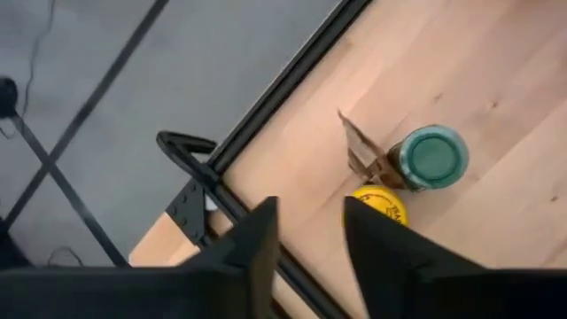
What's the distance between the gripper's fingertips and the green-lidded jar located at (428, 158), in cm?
About 12.7 cm.
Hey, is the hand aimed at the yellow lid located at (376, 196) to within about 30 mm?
Nope.
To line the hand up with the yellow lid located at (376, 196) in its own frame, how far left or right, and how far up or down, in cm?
Right 5.5 cm, down 3.7 cm.
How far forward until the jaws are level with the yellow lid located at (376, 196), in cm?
About 8.9 cm.
